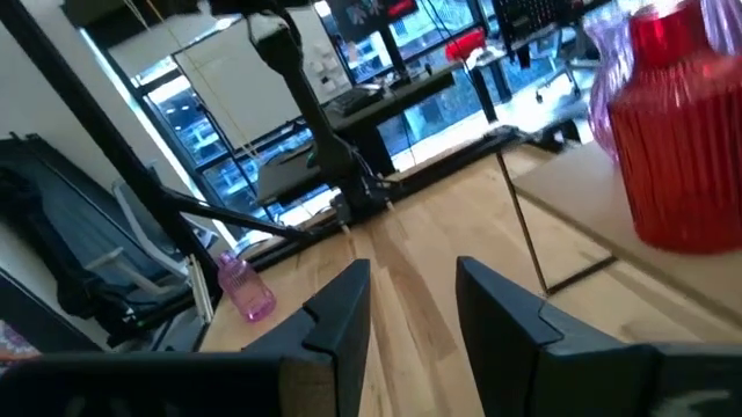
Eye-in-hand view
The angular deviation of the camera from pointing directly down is 68°.
